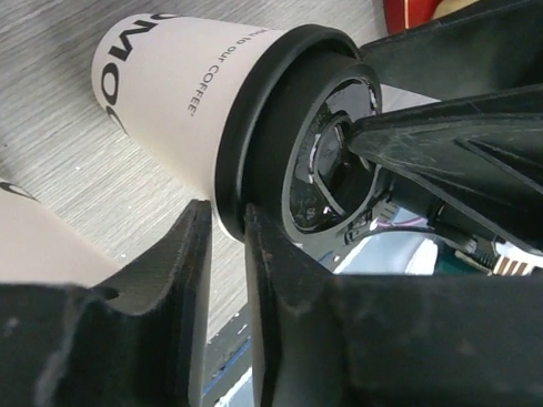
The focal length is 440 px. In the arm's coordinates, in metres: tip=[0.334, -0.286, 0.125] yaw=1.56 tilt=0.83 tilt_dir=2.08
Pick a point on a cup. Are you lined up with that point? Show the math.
Cup: at (173, 97)
Going straight down, the gripper lands at: (200, 192)
Gap right in the image ≈ 0.008 m (measured parallel to the ground, though from here the point appears left of the landing spot)
Gap up in the image ≈ 0.028 m
Image right, in the arm's axes = (cos(yaw), sin(yaw)) = (cos(1.56), sin(1.56)) = (0.011, 1.000)
Image up, in the arm's axes = (-sin(yaw), cos(yaw)) = (-1.000, 0.011)
Move = gap right · image right + gap up · image up = 0.008 · (0.011, 1.000) + 0.028 · (-1.000, 0.011) = (-0.028, 0.008) m
Target = tip + move = (0.334, -0.286) + (-0.028, 0.008) = (0.306, -0.278) m
Length of the move = √((-0.028)² + 0.008²) = 0.029 m
Lined up (within 0.02 m)? 0.029 ≥ 0.02, so no
